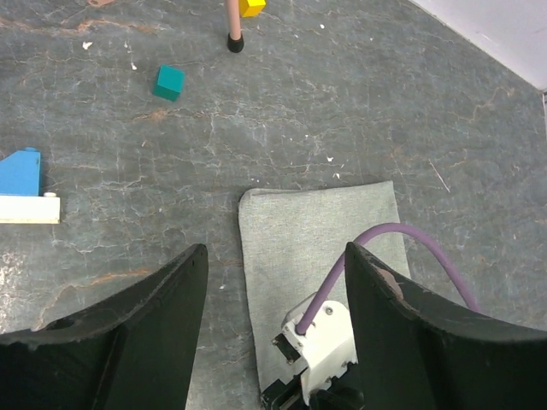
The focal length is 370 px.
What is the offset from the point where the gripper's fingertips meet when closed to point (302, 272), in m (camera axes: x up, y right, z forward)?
(-0.064, 0.035, 0.310)

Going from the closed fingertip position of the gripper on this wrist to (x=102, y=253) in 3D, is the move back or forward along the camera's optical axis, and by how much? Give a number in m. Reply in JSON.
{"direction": "forward", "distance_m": 0.206}

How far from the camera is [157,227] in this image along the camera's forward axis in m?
0.384

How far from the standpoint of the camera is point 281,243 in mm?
451

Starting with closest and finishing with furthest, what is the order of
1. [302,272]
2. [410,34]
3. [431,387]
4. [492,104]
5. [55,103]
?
1. [431,387]
2. [55,103]
3. [302,272]
4. [410,34]
5. [492,104]

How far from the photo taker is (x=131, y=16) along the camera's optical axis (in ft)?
1.329

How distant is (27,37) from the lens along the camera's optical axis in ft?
1.158

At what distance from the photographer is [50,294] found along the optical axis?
0.330m

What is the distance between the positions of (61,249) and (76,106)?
0.461 ft

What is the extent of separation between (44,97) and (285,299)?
328mm

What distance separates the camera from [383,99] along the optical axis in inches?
22.87

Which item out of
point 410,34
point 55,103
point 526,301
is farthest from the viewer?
point 526,301

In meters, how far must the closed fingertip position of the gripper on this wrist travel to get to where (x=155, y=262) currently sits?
0.261

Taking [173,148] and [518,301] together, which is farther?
[518,301]

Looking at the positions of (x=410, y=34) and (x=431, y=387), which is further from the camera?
(x=410, y=34)

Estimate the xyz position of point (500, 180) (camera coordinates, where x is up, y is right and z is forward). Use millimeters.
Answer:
(48, 443, 710)

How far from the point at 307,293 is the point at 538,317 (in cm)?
54.0

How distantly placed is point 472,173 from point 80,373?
2.400 ft

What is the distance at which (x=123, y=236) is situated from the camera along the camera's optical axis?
0.366m

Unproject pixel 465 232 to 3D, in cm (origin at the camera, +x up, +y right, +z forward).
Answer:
(-4.8, 33.1, 62.9)

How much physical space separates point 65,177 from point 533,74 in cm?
96.5

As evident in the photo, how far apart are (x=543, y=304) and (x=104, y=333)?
2.880 ft

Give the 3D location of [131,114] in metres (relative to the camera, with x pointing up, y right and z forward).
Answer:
(0.094, -0.149, 0.388)

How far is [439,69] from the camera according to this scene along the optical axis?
0.669m

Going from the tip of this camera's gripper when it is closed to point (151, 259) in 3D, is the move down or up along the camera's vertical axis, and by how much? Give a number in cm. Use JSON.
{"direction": "down", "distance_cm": 3.6}

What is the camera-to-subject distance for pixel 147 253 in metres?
0.375
